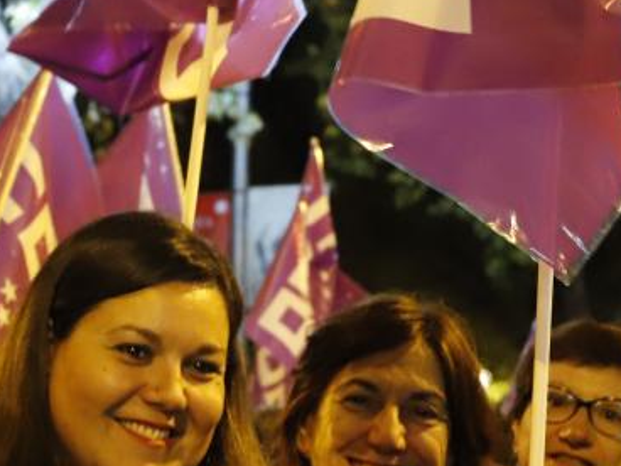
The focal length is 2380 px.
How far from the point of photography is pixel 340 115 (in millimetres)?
4298

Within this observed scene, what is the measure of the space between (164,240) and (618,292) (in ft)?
82.0

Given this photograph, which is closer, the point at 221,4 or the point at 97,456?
the point at 97,456

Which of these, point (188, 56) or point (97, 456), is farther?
point (188, 56)

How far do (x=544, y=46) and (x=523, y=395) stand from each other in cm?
245

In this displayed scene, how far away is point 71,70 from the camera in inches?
279

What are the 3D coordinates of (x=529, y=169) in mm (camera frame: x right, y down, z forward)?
(399, -115, 4350)

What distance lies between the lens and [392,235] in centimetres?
2842

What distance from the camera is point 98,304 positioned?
13.8 ft

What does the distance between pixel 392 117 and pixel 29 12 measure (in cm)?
1220

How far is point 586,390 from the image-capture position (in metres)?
6.34

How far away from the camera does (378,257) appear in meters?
28.3

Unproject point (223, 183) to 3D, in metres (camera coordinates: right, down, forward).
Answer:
(-0.95, -0.54, 26.12)

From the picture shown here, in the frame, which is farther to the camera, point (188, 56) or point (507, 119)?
point (188, 56)

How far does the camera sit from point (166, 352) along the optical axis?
4.19m

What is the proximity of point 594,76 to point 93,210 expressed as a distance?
5692 millimetres

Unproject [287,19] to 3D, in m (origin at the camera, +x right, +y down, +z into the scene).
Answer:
(-0.06, -0.60, 6.69)

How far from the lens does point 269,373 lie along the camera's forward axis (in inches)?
505

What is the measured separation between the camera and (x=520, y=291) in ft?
92.8

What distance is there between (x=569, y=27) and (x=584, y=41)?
0.04 m

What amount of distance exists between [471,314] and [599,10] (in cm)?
2439
